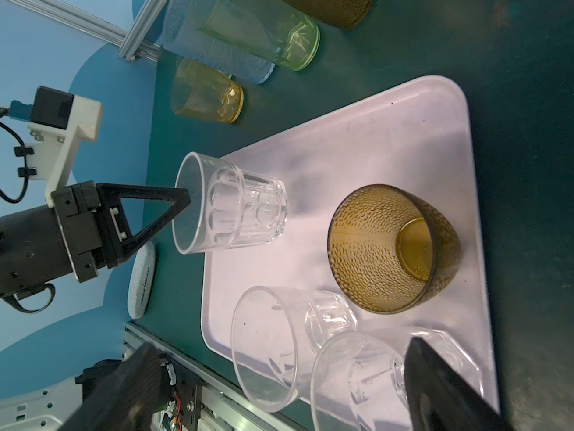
How far must I push the gripper forward so the fingertips line up with the dimpled brown tumbler at (393, 242) (mm)? Tell me briefly. -> Around 139 millimetres to go.
is the dimpled brown tumbler at (393, 242) more right than the gripper fingers -> yes
